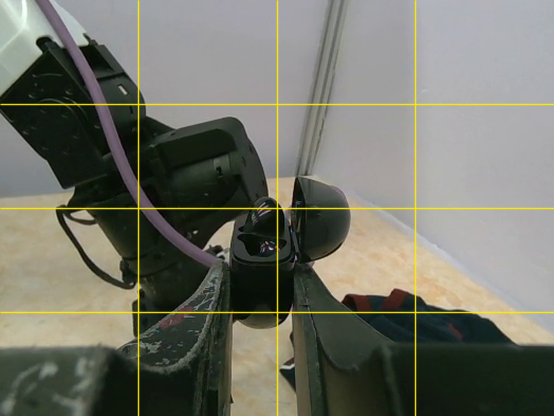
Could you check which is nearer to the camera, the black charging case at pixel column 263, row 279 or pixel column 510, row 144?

black charging case at pixel column 263, row 279

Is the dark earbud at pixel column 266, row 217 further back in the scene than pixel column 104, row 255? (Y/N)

N

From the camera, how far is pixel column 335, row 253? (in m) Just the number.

0.670

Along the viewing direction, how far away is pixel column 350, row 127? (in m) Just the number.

0.908

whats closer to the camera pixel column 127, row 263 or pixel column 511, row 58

pixel column 127, row 263

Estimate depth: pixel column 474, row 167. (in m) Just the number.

0.671

